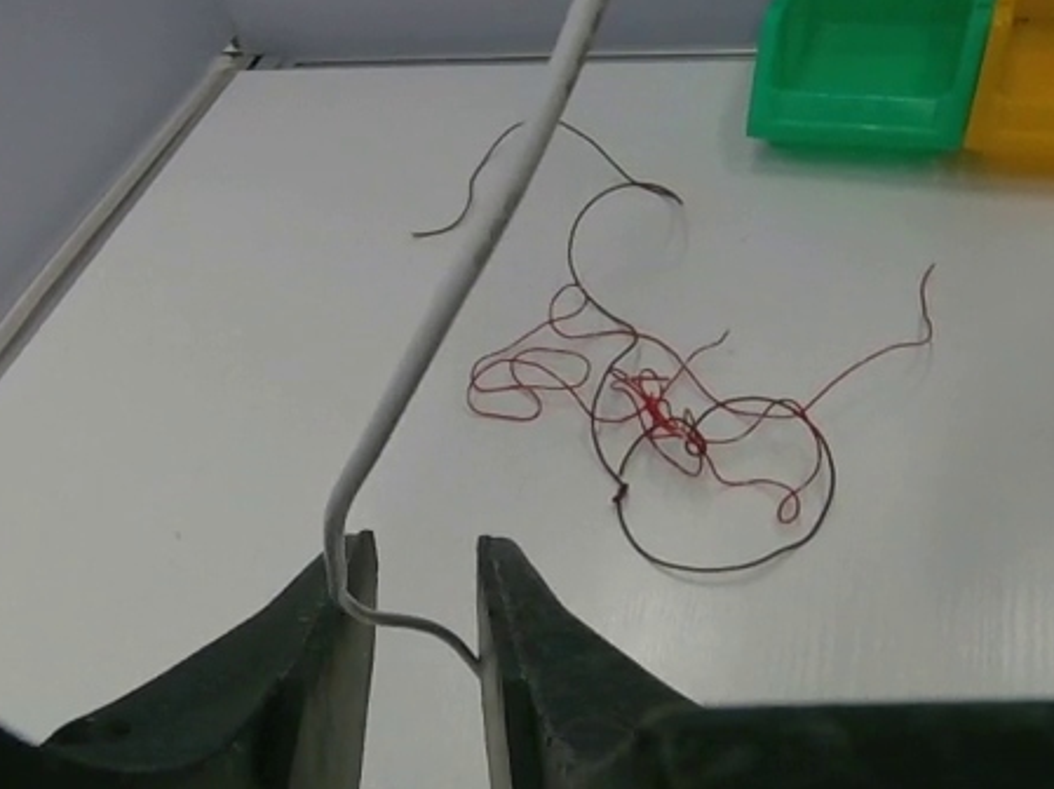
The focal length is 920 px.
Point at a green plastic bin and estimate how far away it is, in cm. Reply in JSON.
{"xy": [879, 19], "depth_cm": 64.3}
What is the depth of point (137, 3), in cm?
74.2
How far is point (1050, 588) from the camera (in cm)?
38.0
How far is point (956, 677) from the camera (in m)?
0.365
